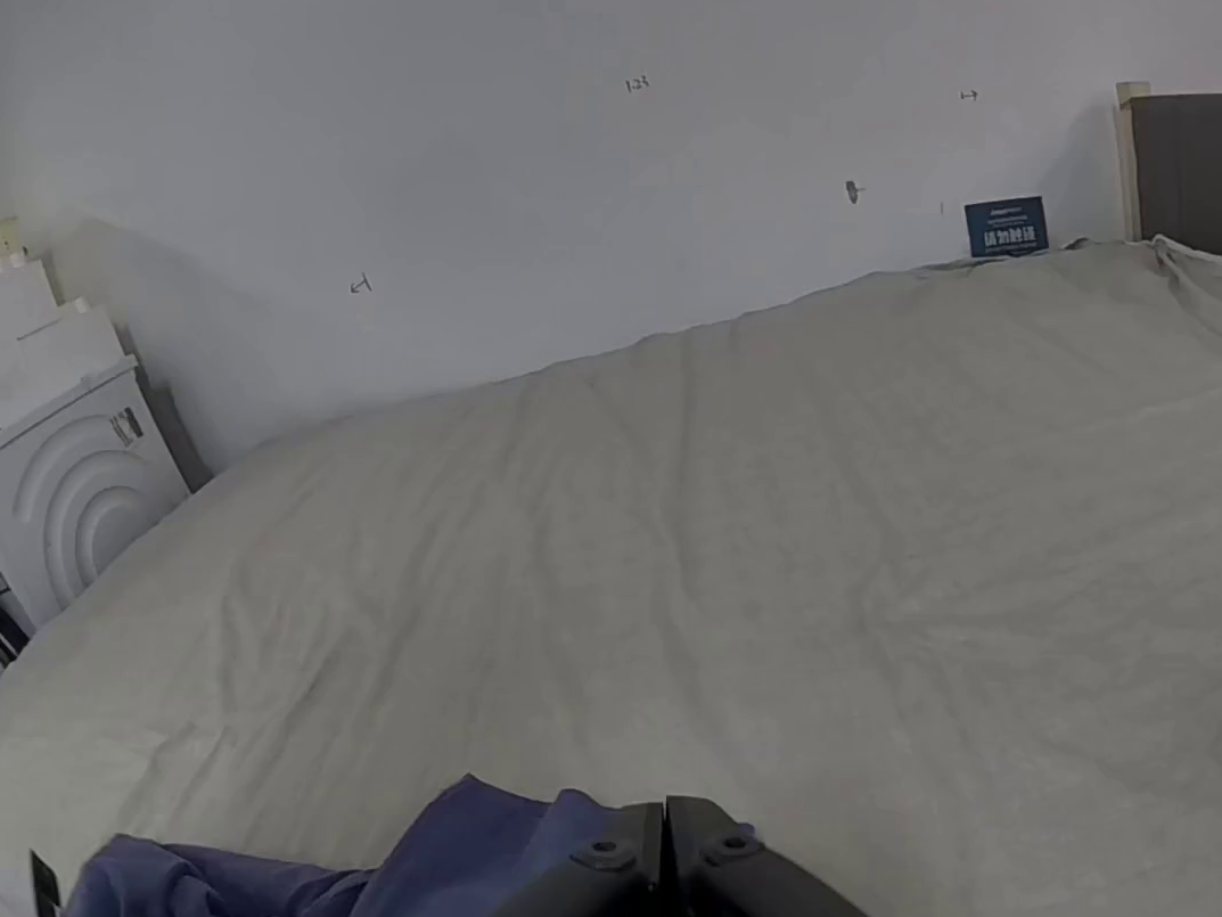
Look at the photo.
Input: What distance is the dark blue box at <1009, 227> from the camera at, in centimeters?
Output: 109.0cm
